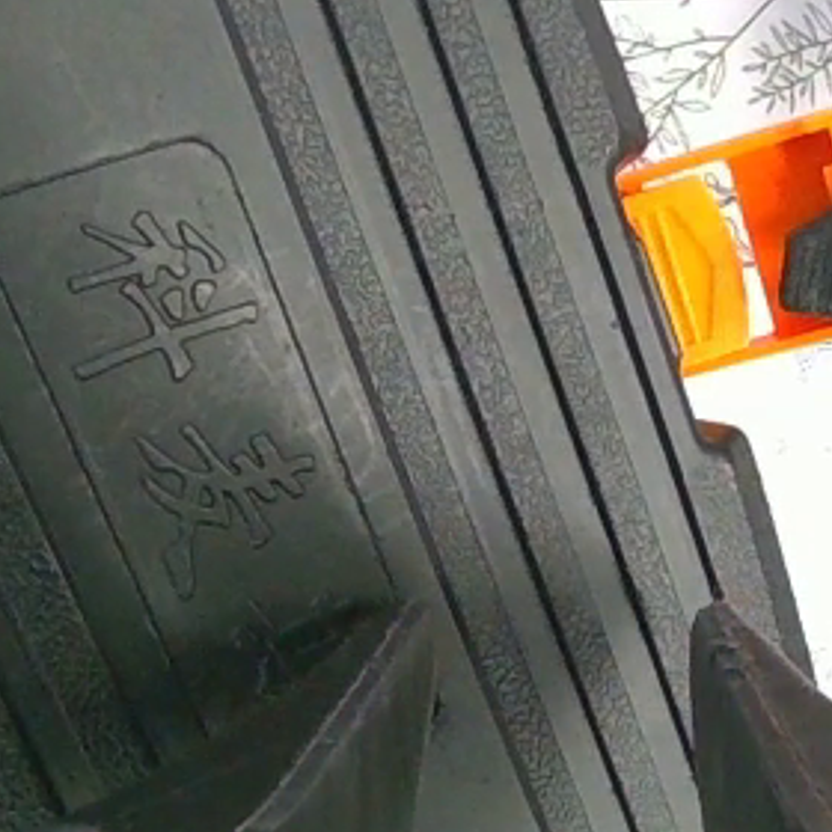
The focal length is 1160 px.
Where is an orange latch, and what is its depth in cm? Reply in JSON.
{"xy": [797, 167], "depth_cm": 18.6}
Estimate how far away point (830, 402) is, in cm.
25.4
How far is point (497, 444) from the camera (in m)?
0.149
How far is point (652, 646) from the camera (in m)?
0.162
